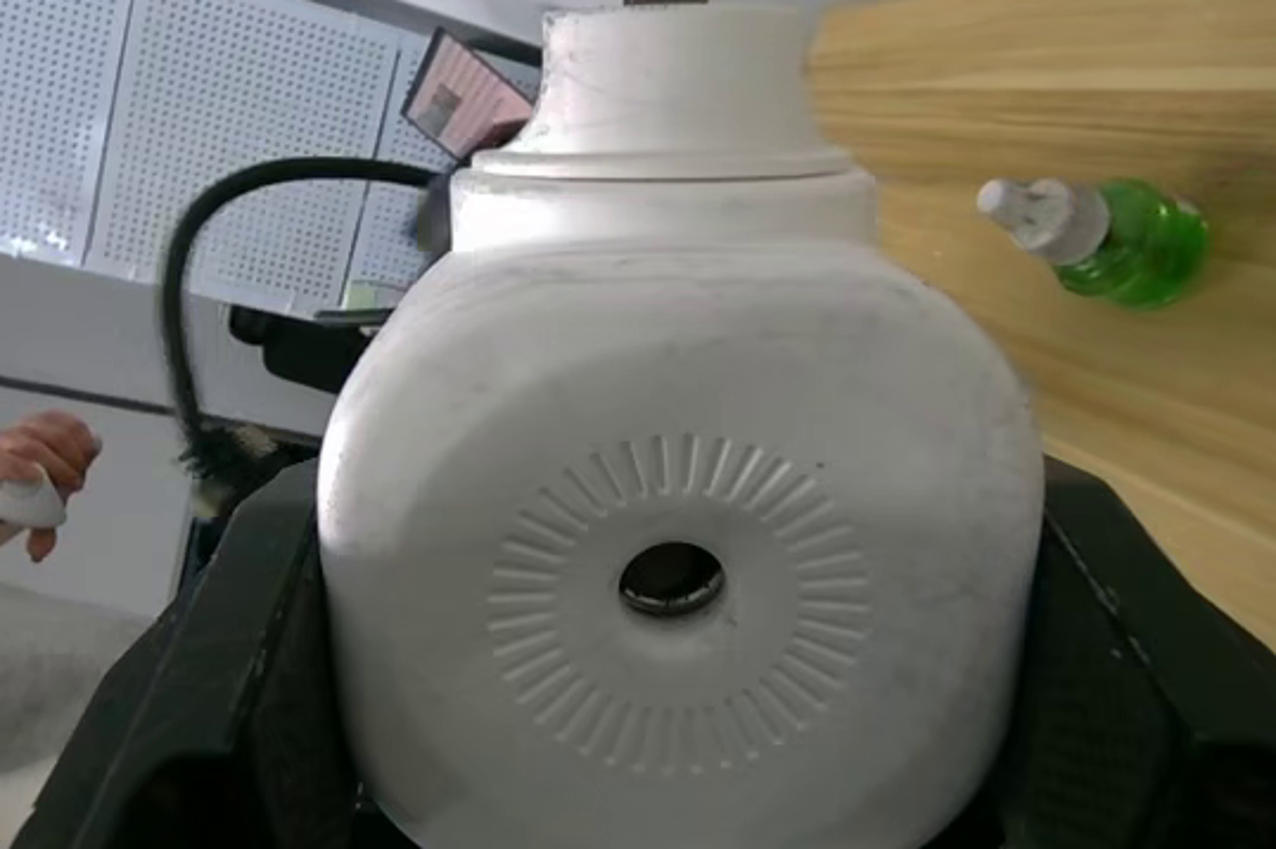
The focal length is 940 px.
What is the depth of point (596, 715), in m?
0.073
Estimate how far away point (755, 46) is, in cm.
7.2
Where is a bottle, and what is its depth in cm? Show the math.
Position in the image: (1125, 245)
Opposite edges: (1074, 290), (1102, 182)
Apparent span = √((1102 - 1074)² + (290 - 182)²) = 112 px
Real span ≈ 3.9 cm
Distance = focal length · real span / apparent span = 940 · 3.9 / 112 = 32.7 cm
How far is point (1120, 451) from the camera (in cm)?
34.2
